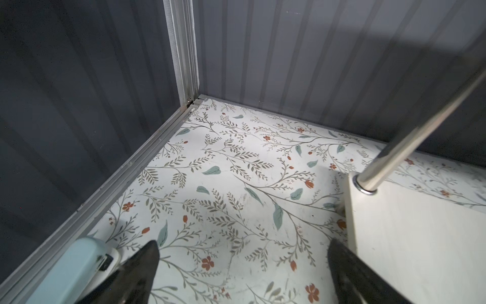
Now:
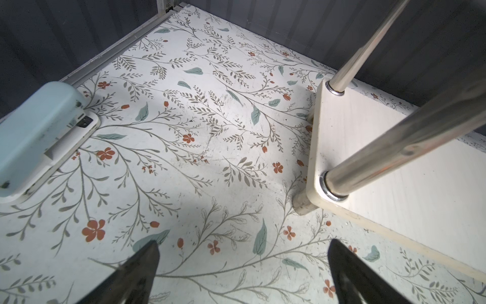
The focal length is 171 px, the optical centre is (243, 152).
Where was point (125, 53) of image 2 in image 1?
[149, 164]
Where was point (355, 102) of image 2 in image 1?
[393, 201]
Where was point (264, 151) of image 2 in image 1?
[293, 269]
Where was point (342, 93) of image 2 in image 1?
[375, 191]
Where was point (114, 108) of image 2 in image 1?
[135, 234]
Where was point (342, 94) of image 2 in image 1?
[376, 192]
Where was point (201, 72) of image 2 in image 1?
[219, 171]
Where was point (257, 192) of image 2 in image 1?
out of view
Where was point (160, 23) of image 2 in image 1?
[182, 124]
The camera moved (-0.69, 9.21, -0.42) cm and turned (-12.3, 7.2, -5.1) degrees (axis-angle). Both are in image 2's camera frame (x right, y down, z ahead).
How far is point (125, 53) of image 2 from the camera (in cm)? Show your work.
In image 1: (149, 164)
Lens distortion: small, but non-square pixels can throw off triangulation
Depth by eye ≈ 27.6 cm
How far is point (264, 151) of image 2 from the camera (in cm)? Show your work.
In image 1: (293, 269)
Lens distortion: small, but non-square pixels can throw off triangulation
Depth by eye ≈ 24.8 cm
